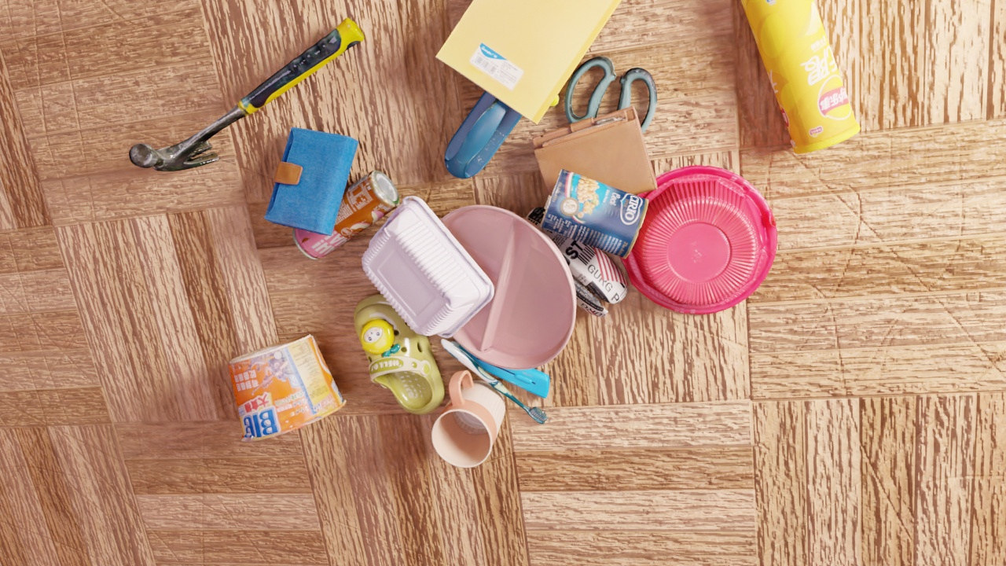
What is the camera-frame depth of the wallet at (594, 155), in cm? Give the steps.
Edge pixels: (541, 176), (645, 147)
Actual size across the line of sight ≈ 13.2 cm
Size in the image = √((645 - 541)² + (176 - 147)²) = 108 px
Focal length ≈ 720 px
Distance from the camera = focal length × actual size / size in the image = 720 × 13.2 / 108 = 88.0 cm
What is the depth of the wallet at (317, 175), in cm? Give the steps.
Edge pixels: (325, 132), (297, 228)
Actual size across the line of sight ≈ 13.1 cm
Size in the image = √((325 - 297)² + (228 - 132)²) = 100 px
Distance from the camera = focal length × actual size / size in the image = 720 × 13.1 / 100 = 94.3 cm
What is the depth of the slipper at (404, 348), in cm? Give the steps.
Edge pixels: (377, 294), (419, 414)
Actual size across the line of sight ≈ 17.6 cm
Size in the image = √((419 - 377)² + (414 - 294)²) = 127 px
Distance from the camera = focal length × actual size / size in the image = 720 × 17.6 / 127 = 99.8 cm
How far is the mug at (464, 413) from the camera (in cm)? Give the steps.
Edge pixels: (484, 382), (453, 466)
Actual size across the line of sight ≈ 12.2 cm
Size in the image = √((484 - 453)² + (466 - 382)²) = 90 px
Distance from the camera = focal length × actual size / size in the image = 720 × 12.2 / 90 = 97.6 cm
